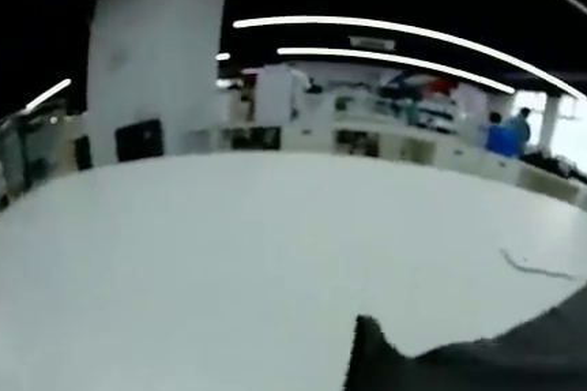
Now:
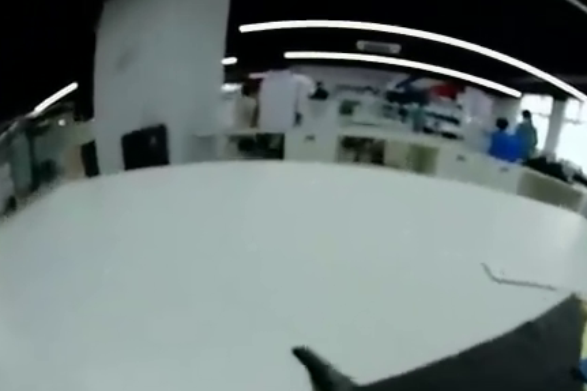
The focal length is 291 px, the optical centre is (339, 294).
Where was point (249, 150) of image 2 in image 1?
[245, 144]
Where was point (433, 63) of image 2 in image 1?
[427, 59]
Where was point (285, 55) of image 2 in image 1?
[278, 51]
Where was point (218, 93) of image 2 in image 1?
[212, 88]
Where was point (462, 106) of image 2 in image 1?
[456, 102]
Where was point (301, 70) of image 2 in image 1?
[296, 65]
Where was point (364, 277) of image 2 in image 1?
[388, 262]
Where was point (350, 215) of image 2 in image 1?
[363, 203]
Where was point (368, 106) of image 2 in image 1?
[361, 102]
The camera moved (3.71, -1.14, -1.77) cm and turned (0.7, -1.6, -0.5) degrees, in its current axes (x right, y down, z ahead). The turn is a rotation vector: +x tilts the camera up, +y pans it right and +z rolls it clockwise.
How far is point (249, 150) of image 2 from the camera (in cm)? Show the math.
In image 1: (245, 144)
Lens distortion: too large to triangulate
Estimated depth: about 233.7 cm
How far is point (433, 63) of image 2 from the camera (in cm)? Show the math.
In image 1: (427, 59)
Lens distortion: too large to triangulate
Estimated depth: about 425.5 cm
